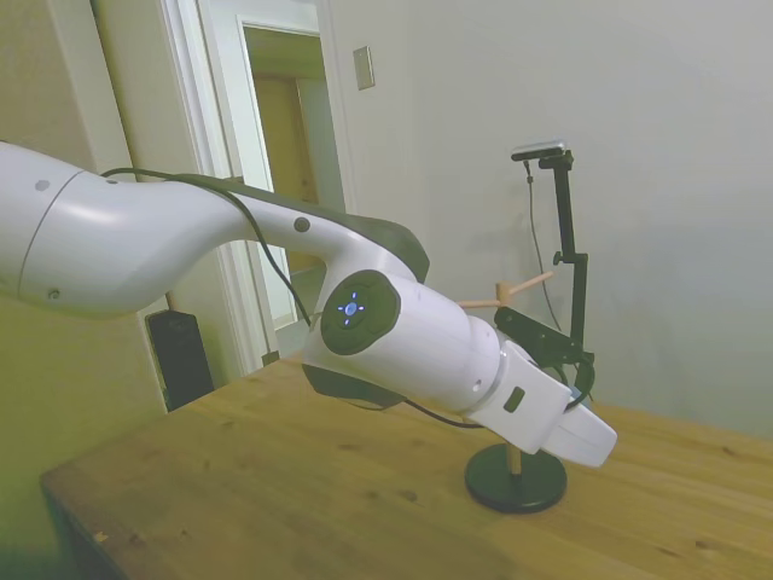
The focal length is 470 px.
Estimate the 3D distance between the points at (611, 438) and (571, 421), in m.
0.048
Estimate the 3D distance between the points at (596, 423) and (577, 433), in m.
0.018
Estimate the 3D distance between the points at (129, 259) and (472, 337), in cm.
26.3
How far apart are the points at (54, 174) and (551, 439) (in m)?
0.422
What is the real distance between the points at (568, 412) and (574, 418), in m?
0.006
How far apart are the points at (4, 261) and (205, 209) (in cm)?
13.5
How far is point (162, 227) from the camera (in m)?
0.353
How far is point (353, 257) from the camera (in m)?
0.443
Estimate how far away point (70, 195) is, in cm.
32.4
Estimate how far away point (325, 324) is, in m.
0.359
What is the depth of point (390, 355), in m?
0.335
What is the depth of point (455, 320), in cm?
36.3
